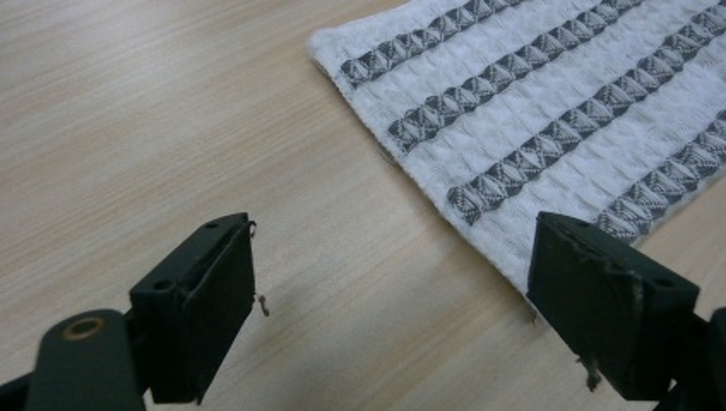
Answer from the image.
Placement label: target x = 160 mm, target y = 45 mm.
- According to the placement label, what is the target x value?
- The target x value is 160 mm.
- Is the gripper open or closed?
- The gripper is open.
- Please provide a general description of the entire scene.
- A white cloth with dark grey patterned stripes lies on a light wood-grain surface, extending beyond the edge of the view. Two black gripper jaws appear in the lower part of the image, one on each side. The rest of the visible surface is clear.
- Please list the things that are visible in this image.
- Striped cloth, wood-grain surface, black gripper jaws.
- Tell me how far into the scene the spot at pixel 360,374 sits, measured from the camera.
- Approximately 106 millimeters.
